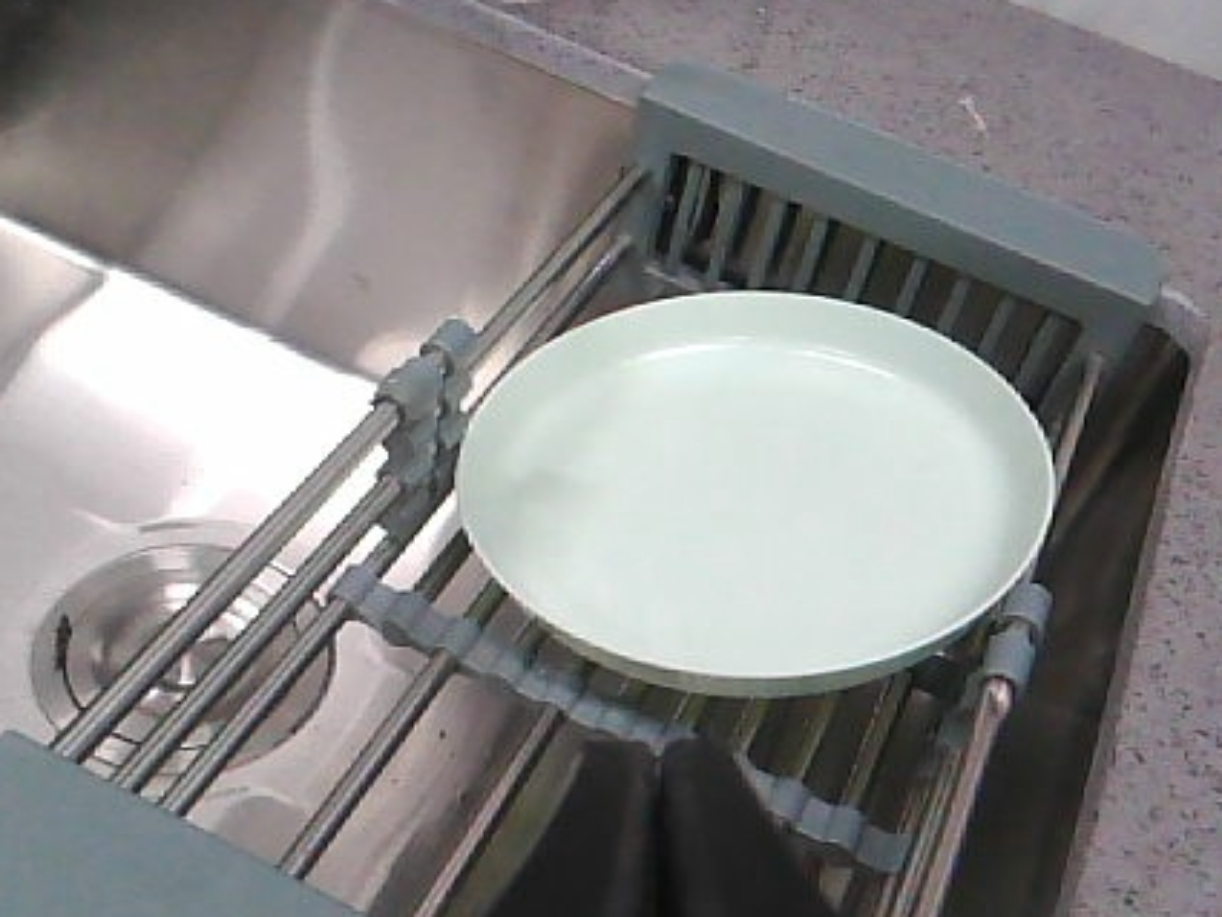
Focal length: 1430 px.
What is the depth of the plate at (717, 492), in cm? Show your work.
Actual size ≈ 17.6 cm
Edges: (458, 492), (1053, 492)
Size in the image = 1053 − 458 = 595 px
Distance = focal length × actual size / size in the image = 1430 × 17.6 / 595 = 42.3 cm
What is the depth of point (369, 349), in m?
0.648
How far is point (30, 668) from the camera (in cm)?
53.7
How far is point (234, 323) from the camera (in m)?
0.670
